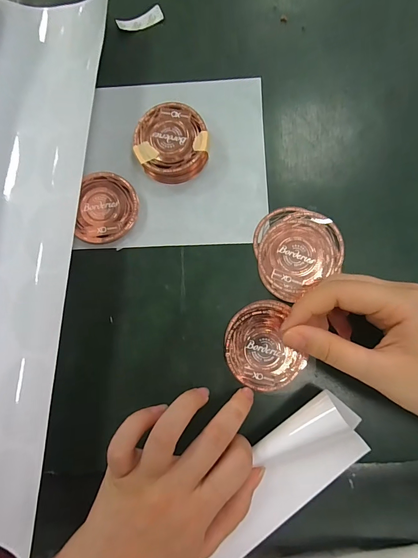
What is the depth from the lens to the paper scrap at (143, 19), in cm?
30.8
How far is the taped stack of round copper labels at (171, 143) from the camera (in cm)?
27.7
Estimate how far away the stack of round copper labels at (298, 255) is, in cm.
27.0
